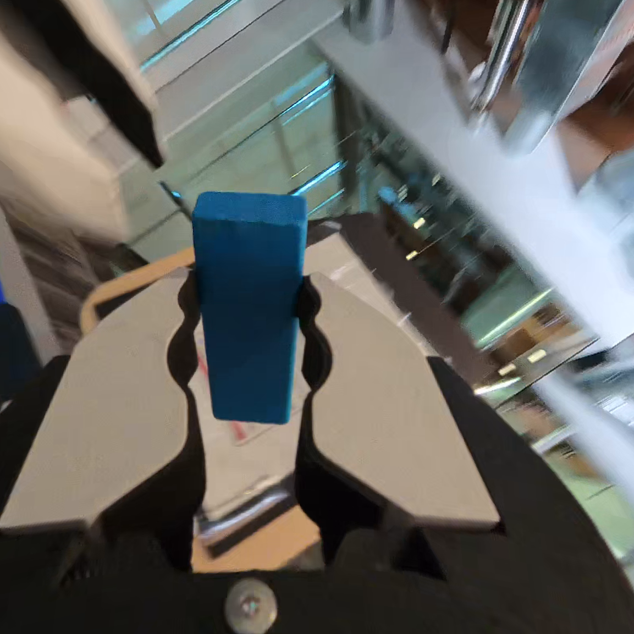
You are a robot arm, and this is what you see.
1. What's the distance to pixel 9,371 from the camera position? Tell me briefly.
48.6 cm, roughly.
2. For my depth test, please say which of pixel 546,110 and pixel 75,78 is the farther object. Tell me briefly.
Pixel 546,110 is further.
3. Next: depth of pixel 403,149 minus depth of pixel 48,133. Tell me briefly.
378.5 cm more distance.
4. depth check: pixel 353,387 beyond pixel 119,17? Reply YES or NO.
NO
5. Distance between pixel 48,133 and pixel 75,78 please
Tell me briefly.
4.7 cm
